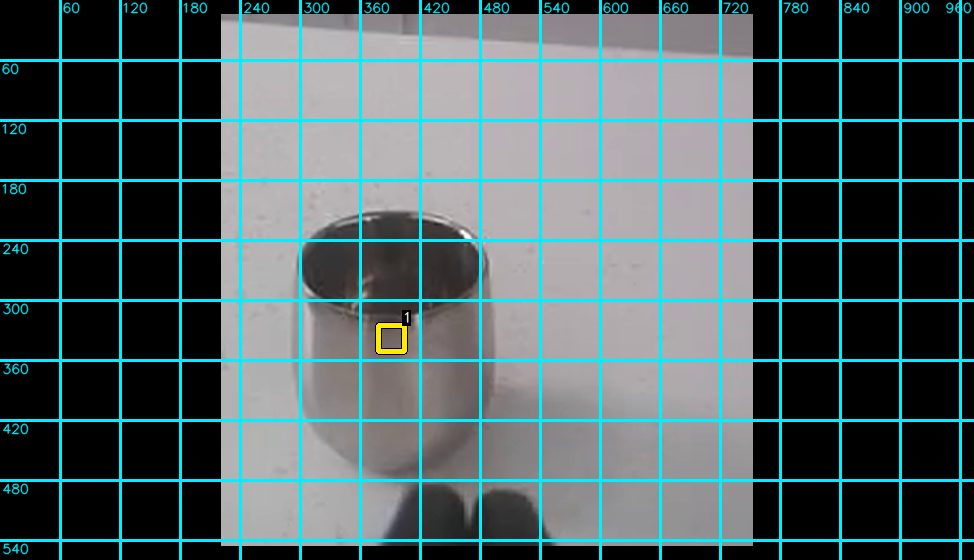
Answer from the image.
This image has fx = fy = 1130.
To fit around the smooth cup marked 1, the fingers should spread 0.074 m.
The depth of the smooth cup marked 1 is 0.386 m.
